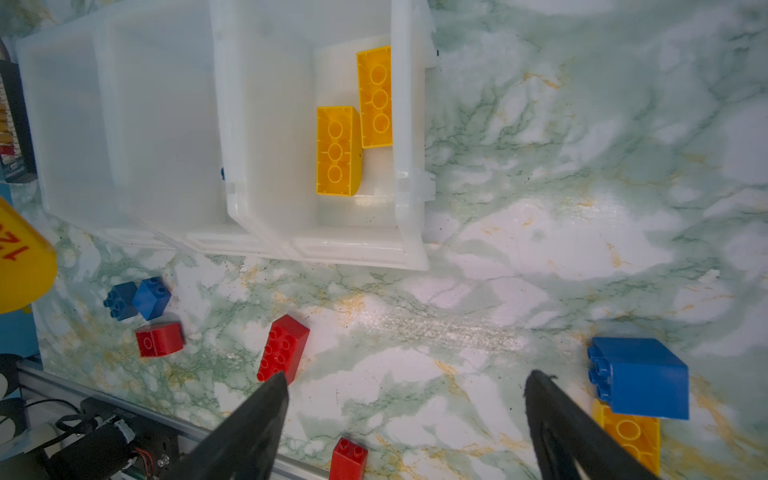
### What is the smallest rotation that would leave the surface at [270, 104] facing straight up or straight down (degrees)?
about 90 deg

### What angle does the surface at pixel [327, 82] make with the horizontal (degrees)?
about 2 deg

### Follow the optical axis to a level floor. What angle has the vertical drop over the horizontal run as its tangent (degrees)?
about 66 deg

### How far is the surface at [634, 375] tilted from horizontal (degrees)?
about 2 deg

